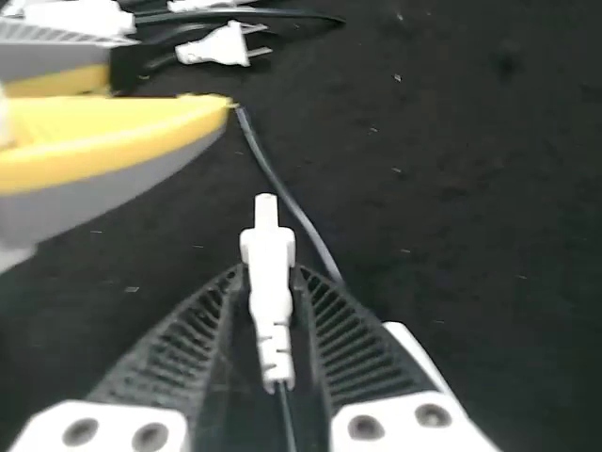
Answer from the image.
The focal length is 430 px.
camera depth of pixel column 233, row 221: 8.6in
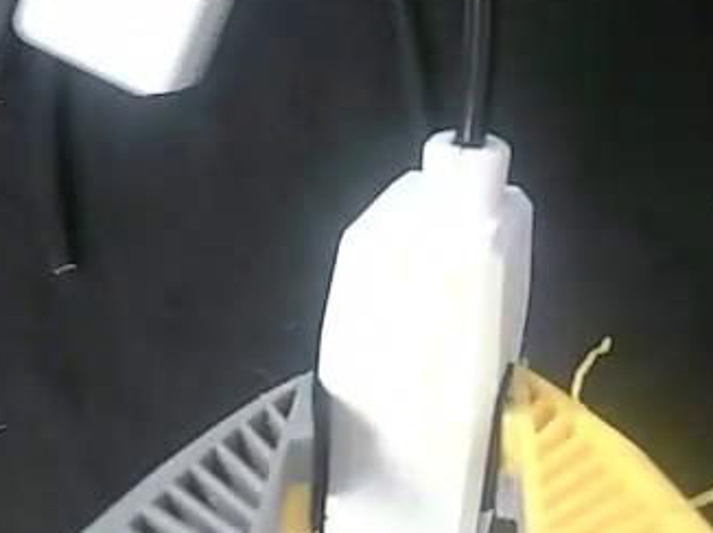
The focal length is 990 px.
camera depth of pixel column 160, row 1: 7.4in
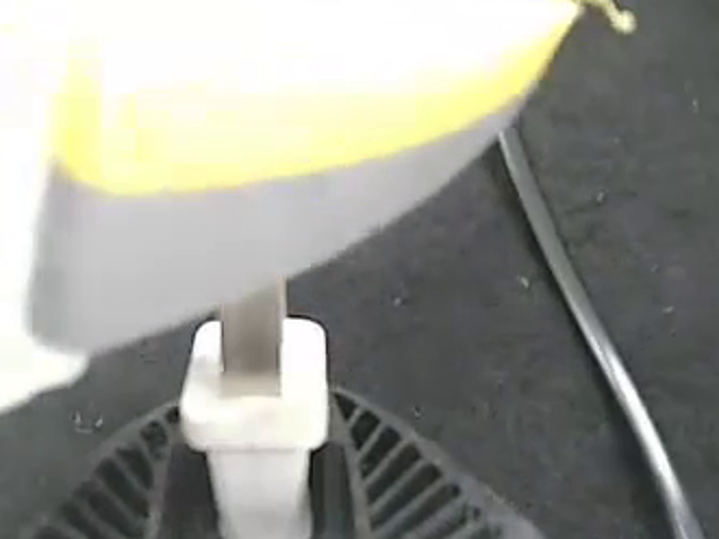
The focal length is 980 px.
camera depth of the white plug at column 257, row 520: 4.7in
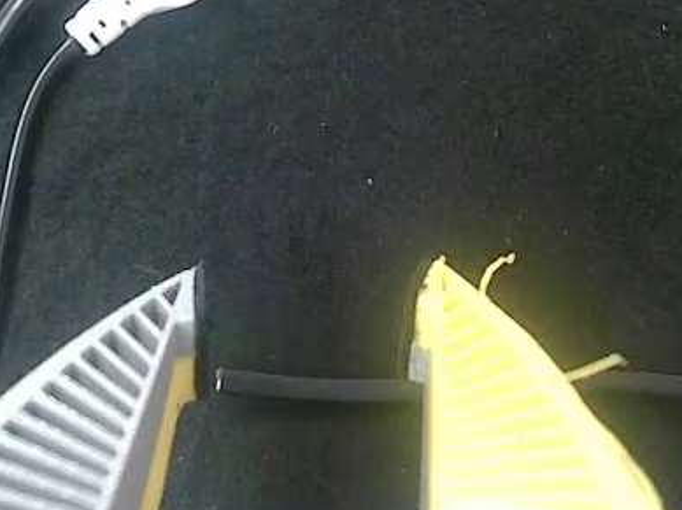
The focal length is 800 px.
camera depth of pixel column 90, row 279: 6.6in
